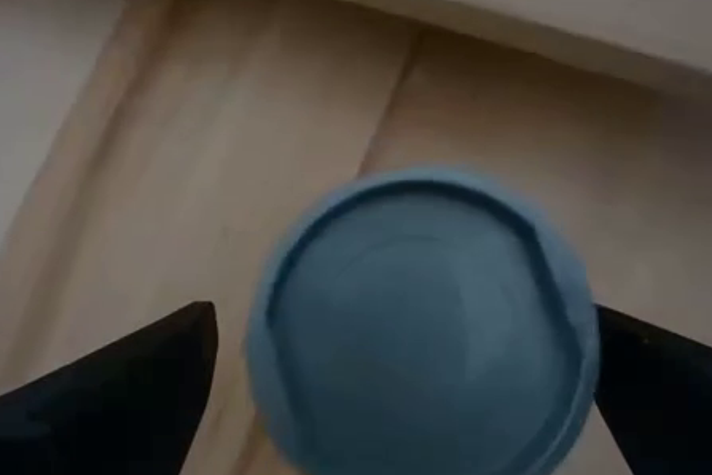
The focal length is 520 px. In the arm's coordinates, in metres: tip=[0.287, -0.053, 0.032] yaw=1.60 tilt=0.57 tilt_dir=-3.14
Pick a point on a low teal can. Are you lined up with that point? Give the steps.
Low teal can: pixel (422, 327)
Where the gripper would land: (408, 332)
Offset right in the image ≈ 0.002 m
Offset up in the image ≈ 0.000 m
Image right, in the arm's axes = (cos(yaw), sin(yaw)) = (cos(1.60), sin(1.60)) = (-0.029, 1.000)
Image up, in the arm's axes = (-sin(yaw), cos(yaw)) = (-1.000, -0.029)
Move = offset right * image right + offset up * image up = 0.002 * (-0.029, 1.000) + 0.000 * (-1.000, -0.029) = (0.000, 0.002) m
Target = tip + move = (0.287, -0.053) + (0.000, 0.002) = (0.287, -0.051) m
Length of the move = sqrt(0.000^2 + 0.002^2) = 0.002 m
Lined up (within 0.02 m)? 0.002 < 0.02, so yes
